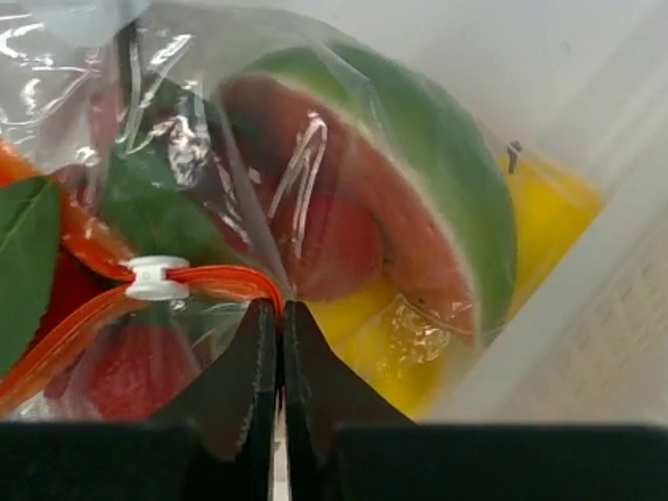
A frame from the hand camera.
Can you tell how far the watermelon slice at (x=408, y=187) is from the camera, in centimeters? Approx. 19.2 cm
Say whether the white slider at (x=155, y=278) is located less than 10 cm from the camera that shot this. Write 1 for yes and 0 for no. 0
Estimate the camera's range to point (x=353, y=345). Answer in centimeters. Approx. 22.2 cm
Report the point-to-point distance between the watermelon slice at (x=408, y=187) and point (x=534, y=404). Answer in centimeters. Approx. 8.6 cm
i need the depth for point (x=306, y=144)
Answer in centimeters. Approx. 19.0 cm
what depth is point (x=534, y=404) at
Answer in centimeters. Approx. 21.5 cm
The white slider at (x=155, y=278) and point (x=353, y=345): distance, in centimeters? Approx. 8.9 cm
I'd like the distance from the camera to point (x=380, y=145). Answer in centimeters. Approx. 18.9 cm
